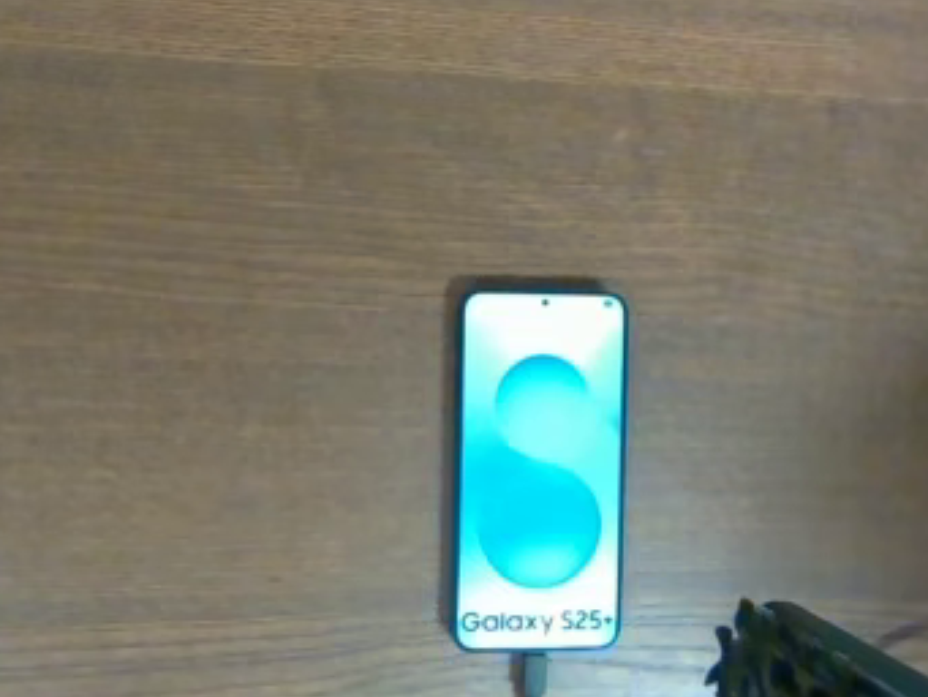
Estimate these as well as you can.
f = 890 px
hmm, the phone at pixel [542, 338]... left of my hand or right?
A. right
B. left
A
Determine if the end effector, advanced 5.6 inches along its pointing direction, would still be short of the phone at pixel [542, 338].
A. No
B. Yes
B
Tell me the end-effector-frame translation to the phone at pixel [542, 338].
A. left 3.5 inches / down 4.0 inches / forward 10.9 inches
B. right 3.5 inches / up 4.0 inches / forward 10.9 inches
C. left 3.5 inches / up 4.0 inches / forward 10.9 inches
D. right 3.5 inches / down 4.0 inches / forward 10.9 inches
D
